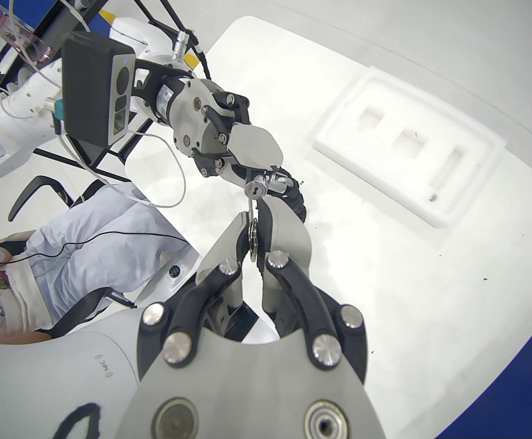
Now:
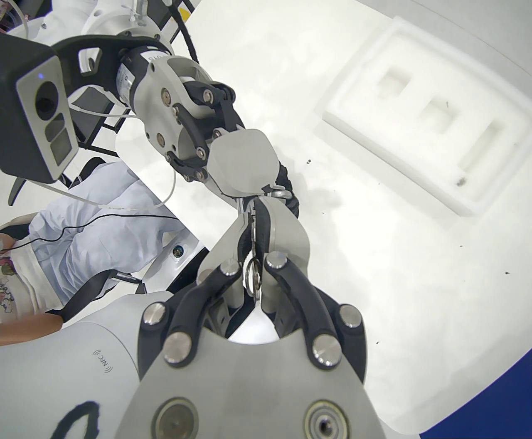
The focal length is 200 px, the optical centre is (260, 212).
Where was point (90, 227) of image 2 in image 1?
[90, 244]
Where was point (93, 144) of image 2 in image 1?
[98, 167]
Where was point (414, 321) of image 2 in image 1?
[404, 329]
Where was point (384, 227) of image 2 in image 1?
[370, 239]
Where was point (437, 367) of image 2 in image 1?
[430, 374]
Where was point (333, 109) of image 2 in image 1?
[322, 138]
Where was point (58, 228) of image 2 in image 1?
[57, 244]
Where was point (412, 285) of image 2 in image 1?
[400, 293]
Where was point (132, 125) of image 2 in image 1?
[144, 146]
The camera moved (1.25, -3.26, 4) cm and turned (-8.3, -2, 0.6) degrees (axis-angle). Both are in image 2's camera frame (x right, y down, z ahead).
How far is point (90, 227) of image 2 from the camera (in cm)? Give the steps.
Same point in image 1: (90, 244)
Lens distortion: too large to triangulate
Depth ≈ 63.5 cm
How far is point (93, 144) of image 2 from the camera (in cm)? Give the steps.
Same point in image 1: (98, 167)
Lens distortion: too large to triangulate
Depth ≈ 139.6 cm
